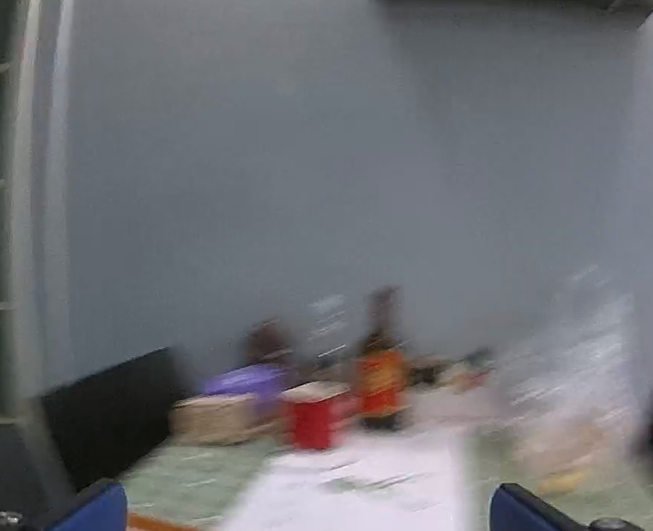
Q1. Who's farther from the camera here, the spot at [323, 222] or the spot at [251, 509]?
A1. spot at [323, 222]

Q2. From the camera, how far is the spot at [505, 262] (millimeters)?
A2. 1092

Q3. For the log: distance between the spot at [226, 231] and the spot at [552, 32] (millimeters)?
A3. 809

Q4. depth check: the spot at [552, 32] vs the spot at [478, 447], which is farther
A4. spot at [552, 32]

